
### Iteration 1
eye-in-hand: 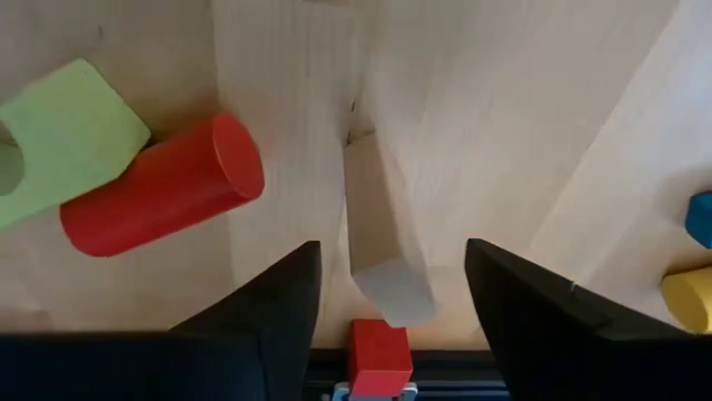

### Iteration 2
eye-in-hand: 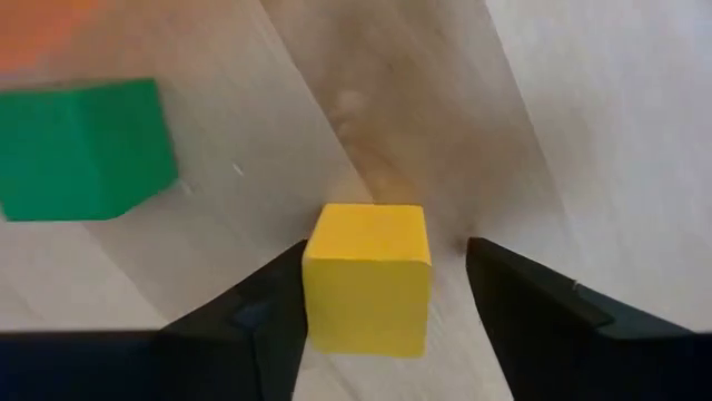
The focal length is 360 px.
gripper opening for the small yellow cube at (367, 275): 30mm.
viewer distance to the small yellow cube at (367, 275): 82mm.
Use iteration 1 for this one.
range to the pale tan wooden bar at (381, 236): 90mm.
